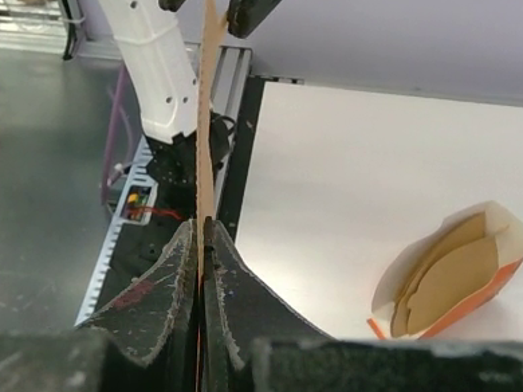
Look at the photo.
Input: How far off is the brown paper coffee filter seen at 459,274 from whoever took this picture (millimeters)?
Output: Estimated at 528 mm.
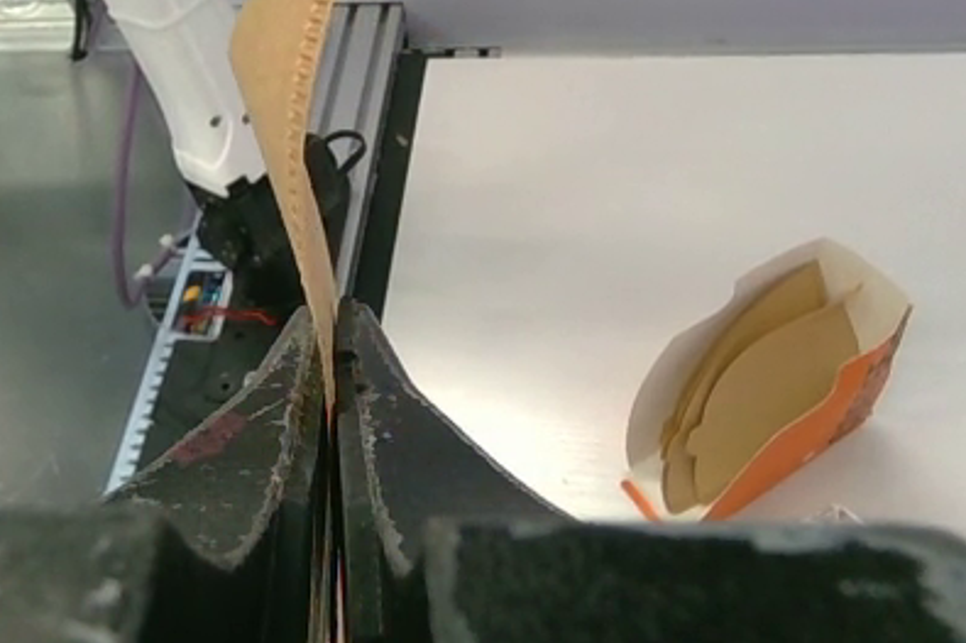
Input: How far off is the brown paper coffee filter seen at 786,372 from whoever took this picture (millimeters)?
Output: Estimated at 507 mm.
